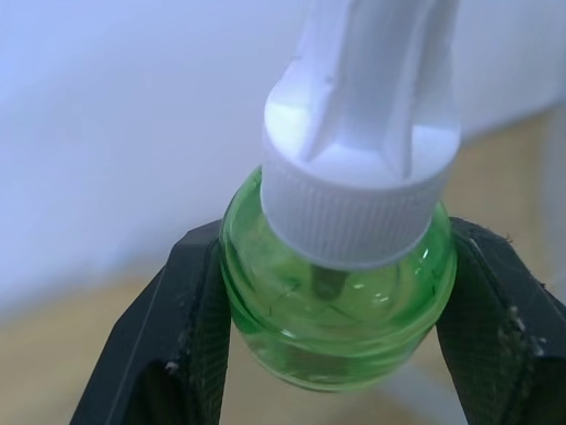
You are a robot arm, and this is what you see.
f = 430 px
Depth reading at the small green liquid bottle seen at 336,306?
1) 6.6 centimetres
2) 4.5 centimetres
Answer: 1
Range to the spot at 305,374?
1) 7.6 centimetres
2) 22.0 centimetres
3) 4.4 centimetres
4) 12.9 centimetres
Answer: 1
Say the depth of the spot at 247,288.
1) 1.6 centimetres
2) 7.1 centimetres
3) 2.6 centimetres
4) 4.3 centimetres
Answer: 2
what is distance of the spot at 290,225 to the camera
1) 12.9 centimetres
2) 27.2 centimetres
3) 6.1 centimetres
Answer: 3
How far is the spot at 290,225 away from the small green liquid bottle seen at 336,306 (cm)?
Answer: 1.5 centimetres
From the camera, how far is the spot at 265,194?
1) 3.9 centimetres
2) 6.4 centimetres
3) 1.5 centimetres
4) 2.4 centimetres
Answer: 2
